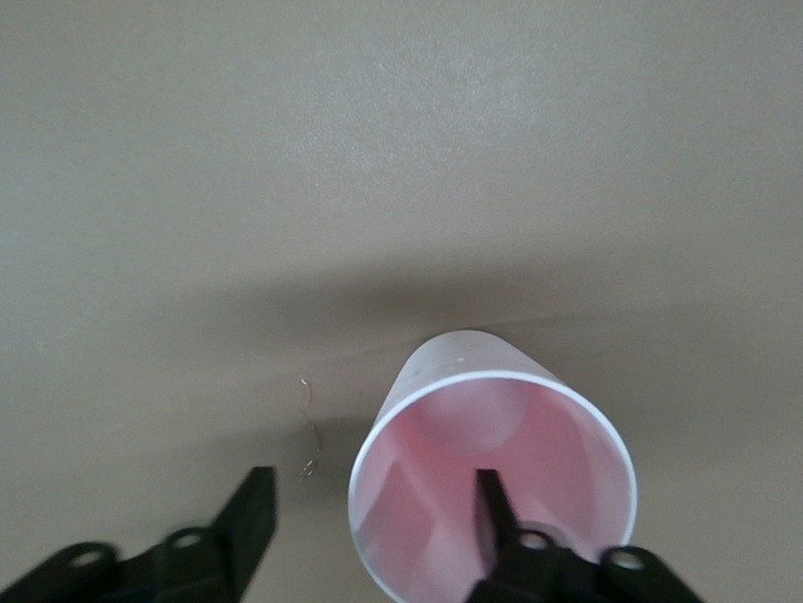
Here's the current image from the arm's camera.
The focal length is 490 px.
distance from fingertips to the pink cup at <469, 405>?
(A) 0.242 meters
(B) 0.121 meters
(C) 0.030 meters
(D) 0.060 meters
D
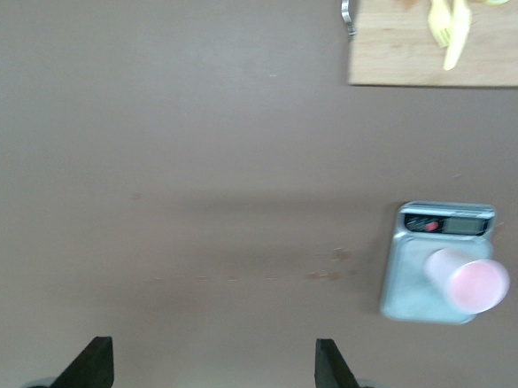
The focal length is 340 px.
distance from fingertips to the pink cup at <474, 283>?
(A) 0.599 meters
(B) 0.422 meters
(C) 0.298 meters
B
